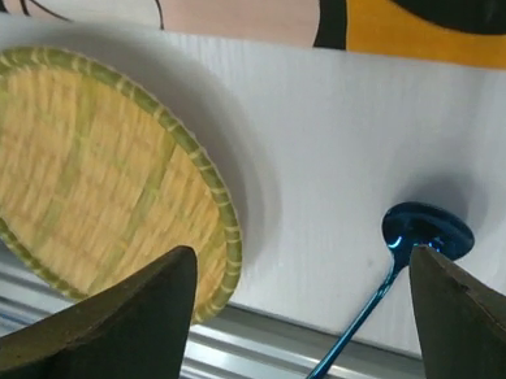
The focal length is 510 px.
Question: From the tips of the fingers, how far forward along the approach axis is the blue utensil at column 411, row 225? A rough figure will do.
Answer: Around 5 centimeters to go.

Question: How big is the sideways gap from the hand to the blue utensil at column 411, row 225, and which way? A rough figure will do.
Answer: It comes to 5 centimeters to the right.

